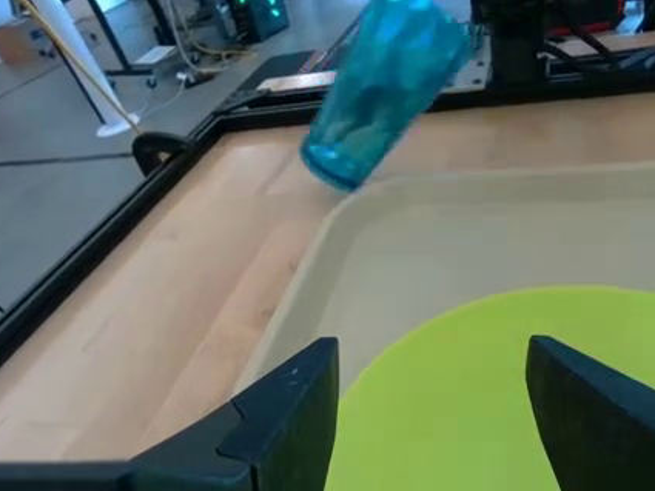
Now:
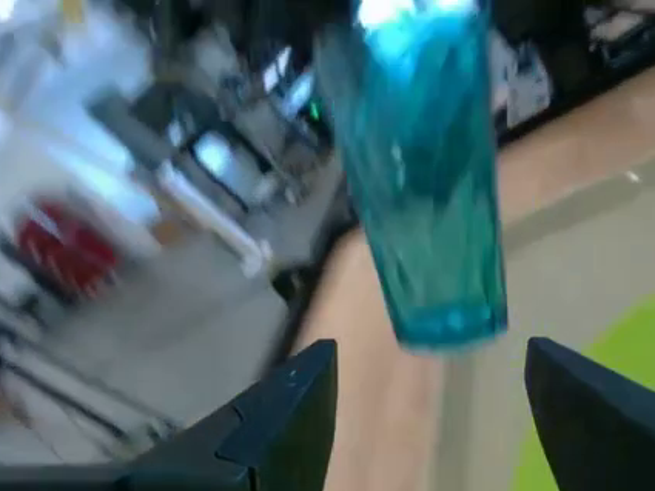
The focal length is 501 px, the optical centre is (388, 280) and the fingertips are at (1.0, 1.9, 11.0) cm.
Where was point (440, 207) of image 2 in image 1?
[356, 125]
